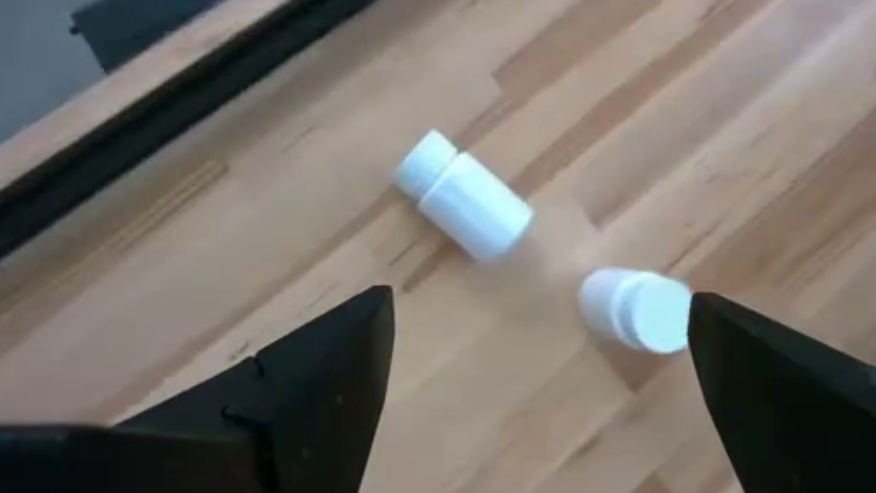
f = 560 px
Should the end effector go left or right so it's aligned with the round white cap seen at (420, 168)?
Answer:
Left, that's it.
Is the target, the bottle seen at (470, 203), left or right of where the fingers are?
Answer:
Left, no doubt.
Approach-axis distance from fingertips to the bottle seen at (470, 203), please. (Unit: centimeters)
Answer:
17.4 cm from the fingertips.
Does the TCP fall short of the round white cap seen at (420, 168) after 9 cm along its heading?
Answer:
yep
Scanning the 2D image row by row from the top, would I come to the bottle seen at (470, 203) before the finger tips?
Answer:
Yep.
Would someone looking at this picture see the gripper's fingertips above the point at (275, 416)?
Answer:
Yep.
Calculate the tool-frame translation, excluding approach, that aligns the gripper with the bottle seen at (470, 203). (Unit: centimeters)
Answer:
The gripper should go 2.6 cm left and 3.2 cm down.
